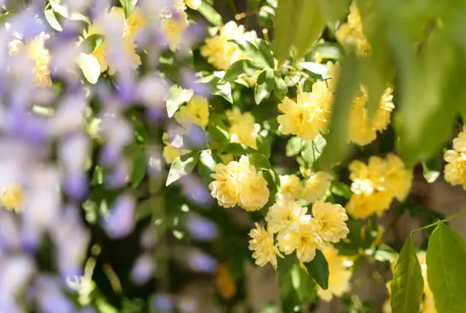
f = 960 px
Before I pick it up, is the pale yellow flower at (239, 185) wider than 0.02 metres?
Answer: Yes
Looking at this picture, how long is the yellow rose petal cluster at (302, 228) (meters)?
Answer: 0.069
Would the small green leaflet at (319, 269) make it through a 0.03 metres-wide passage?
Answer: Yes
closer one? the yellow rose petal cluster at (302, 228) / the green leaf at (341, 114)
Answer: green leaf
